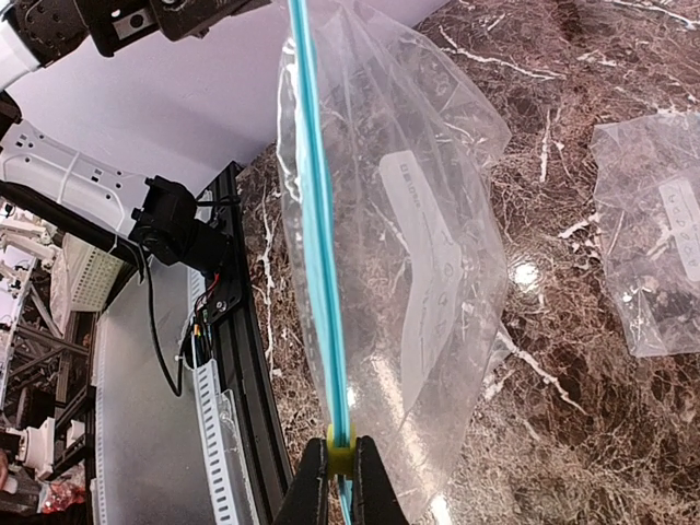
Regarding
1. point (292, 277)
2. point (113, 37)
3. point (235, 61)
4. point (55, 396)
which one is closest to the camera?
point (113, 37)

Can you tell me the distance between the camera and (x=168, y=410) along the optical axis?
0.455m

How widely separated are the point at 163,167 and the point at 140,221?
27.7 cm

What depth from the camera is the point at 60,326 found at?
2.192 ft

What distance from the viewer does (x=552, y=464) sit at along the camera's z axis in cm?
19.1

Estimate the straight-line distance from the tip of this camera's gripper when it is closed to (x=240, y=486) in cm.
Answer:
31.2

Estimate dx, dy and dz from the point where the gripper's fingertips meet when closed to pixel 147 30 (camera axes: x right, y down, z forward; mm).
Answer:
(-84, -153, 33)

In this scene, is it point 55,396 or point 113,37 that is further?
point 55,396

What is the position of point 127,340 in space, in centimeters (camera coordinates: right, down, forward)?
(-40.3, 14.7, 62.3)

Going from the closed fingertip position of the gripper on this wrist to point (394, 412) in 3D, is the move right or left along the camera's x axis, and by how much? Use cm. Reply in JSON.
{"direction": "right", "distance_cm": 4.1}

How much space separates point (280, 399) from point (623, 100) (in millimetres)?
435

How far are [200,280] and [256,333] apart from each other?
171mm

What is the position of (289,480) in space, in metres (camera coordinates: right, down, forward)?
(-0.047, 0.200, 0.304)

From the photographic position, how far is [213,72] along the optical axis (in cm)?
51.1

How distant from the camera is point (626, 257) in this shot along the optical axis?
212 mm

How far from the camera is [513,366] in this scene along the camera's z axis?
0.237m

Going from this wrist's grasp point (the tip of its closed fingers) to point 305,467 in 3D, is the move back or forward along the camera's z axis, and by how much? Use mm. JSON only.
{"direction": "back", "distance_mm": 18}

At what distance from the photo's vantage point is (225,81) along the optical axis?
0.526m

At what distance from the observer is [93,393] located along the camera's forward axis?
0.634 meters

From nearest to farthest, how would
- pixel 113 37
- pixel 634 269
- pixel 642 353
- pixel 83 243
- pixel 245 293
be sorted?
pixel 113 37, pixel 642 353, pixel 634 269, pixel 245 293, pixel 83 243

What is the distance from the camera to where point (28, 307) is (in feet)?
8.702

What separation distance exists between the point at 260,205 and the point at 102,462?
1.820 ft

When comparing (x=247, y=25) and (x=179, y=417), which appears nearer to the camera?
(x=179, y=417)

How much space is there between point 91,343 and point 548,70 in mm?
1027

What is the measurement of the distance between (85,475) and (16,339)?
9.582ft

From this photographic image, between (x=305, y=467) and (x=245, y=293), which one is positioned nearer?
(x=305, y=467)

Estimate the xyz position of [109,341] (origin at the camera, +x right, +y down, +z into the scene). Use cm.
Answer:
(-49.0, 16.7, 68.5)
